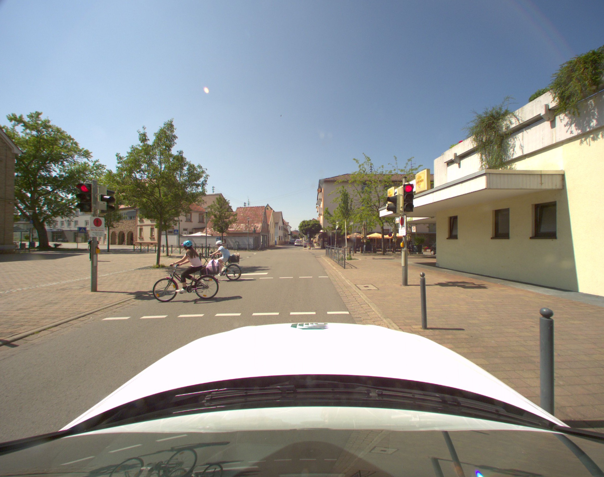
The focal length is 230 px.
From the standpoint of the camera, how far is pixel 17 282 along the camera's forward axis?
25.9ft

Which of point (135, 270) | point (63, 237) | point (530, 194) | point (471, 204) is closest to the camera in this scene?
point (530, 194)

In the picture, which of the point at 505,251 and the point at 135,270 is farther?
the point at 135,270

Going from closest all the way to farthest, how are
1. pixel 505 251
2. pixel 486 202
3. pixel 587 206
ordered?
pixel 587 206, pixel 505 251, pixel 486 202

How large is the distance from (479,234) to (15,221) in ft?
122

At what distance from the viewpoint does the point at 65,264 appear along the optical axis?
13531 mm

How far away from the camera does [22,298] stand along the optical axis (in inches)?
228

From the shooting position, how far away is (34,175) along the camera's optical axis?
26.2 m

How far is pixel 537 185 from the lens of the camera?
5930 mm

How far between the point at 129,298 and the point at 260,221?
111ft

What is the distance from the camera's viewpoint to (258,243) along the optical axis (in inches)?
1445

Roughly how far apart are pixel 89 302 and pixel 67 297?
4.27 feet

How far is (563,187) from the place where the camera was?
591cm

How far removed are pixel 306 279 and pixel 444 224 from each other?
23.5ft

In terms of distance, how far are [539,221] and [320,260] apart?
12.5 meters

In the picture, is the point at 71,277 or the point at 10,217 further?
the point at 10,217

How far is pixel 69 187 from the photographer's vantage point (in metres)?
28.1

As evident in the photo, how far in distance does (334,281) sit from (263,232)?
1333 inches

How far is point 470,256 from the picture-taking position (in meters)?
9.01

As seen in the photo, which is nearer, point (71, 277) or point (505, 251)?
point (505, 251)

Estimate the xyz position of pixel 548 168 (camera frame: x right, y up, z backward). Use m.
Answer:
(6.73, 1.88, -6.27)

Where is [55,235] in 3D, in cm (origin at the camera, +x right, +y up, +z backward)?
(-7265, 41, -6536)

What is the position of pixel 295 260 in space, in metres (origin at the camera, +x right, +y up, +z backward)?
(-0.82, -1.72, -17.30)
